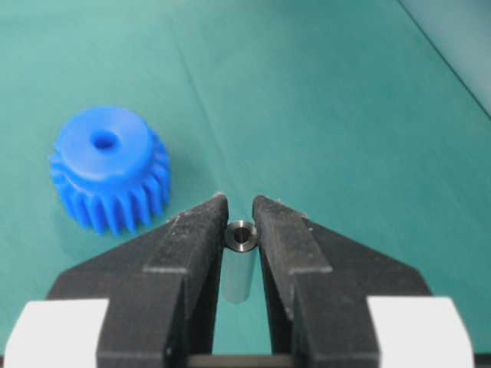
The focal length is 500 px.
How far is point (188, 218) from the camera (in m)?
0.125
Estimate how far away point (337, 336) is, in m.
0.076
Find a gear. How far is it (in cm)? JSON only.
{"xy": [110, 161], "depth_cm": 25.9}
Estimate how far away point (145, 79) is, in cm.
36.0
